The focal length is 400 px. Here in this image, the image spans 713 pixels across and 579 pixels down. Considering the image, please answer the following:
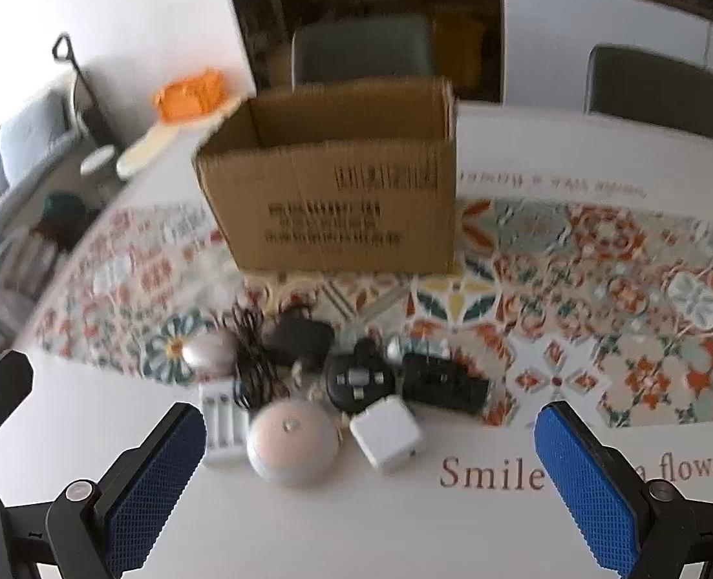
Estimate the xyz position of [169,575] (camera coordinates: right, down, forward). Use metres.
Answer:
(-0.152, 0.226, 0.230)

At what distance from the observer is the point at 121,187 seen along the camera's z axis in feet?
4.904

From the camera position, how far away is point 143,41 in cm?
143.8

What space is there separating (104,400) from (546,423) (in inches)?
16.27

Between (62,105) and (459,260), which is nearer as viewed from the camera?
(459,260)

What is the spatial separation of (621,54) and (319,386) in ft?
2.527

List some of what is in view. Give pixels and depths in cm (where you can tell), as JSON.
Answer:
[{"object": "box", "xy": [339, 190], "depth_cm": 32.3}, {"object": "cable", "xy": [251, 365]}, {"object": "gadgets", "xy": [361, 380], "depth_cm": 30.0}]

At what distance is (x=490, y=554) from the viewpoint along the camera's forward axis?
21.9 cm

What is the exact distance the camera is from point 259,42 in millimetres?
1152

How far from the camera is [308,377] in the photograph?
1.113 ft

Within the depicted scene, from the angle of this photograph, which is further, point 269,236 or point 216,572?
point 269,236

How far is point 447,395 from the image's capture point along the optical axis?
28.5cm

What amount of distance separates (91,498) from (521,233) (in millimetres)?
440

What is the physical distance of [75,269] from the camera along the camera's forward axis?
514 mm

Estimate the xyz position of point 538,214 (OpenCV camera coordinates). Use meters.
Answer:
(0.215, -0.090, 0.432)

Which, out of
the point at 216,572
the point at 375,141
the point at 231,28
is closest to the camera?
the point at 216,572

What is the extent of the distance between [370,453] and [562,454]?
0.618ft

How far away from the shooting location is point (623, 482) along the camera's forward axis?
65 mm
